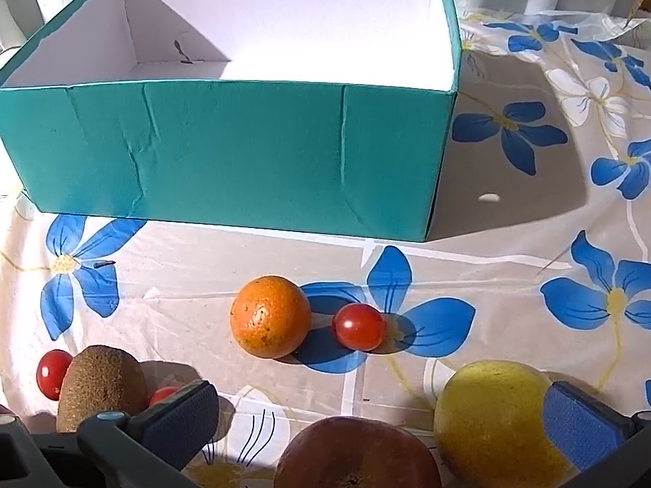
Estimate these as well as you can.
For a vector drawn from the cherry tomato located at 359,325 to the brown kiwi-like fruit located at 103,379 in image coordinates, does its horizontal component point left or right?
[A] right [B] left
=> [B] left
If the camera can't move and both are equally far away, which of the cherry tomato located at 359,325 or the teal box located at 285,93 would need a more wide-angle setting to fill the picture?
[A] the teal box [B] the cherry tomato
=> [A] the teal box
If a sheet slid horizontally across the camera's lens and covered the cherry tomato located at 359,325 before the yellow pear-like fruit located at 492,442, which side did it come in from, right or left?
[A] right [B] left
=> [B] left
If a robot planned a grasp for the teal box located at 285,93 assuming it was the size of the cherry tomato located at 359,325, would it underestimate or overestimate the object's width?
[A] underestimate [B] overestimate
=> [A] underestimate
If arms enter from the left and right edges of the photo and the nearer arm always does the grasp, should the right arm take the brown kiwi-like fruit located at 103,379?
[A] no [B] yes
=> [A] no
